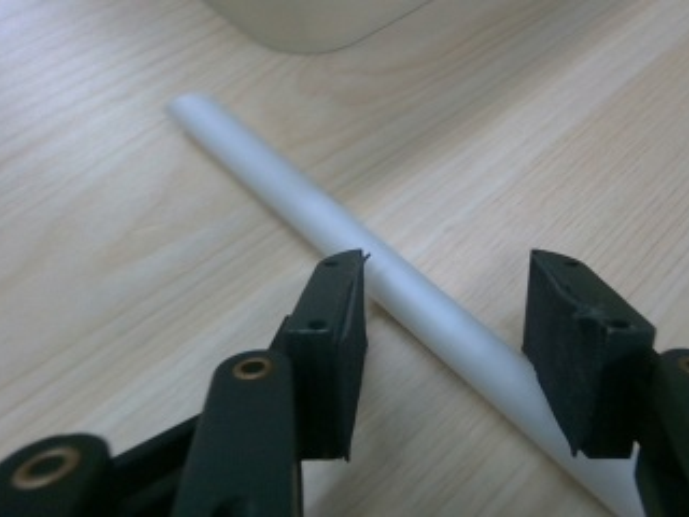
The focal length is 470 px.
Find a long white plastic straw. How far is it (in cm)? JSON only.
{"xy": [498, 371], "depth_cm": 10.2}
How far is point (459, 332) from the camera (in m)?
0.106
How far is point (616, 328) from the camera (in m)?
0.067
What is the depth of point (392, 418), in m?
0.104
